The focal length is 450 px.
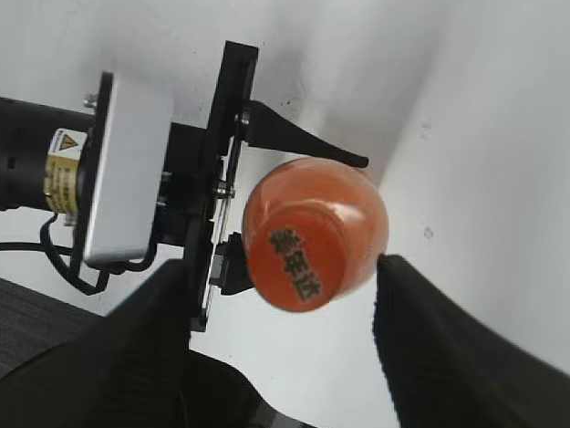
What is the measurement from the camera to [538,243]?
0.339m

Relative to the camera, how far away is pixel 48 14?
1.292ft

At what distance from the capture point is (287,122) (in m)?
0.239

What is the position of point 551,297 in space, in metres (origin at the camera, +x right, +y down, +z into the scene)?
(0.201, 0.063, 0.342)

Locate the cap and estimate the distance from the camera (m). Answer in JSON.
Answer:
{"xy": [295, 266], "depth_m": 0.128}

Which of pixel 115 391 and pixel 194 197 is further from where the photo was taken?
pixel 194 197

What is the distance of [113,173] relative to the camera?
0.164 metres

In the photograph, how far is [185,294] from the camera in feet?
0.376

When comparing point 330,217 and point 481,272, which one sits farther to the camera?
point 481,272

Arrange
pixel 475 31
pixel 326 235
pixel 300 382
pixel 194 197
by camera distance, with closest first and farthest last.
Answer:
pixel 326 235
pixel 194 197
pixel 475 31
pixel 300 382

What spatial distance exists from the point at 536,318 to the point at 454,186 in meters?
0.117

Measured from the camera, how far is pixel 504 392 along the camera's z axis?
6.5 centimetres

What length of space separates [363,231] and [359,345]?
25.2 centimetres

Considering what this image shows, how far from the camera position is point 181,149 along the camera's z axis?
8.67 inches

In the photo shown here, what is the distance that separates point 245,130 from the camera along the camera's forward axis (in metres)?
0.240

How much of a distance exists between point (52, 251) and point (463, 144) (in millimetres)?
303

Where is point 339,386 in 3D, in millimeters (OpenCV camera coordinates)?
(46, 144, 382)

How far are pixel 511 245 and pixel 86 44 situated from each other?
0.390m
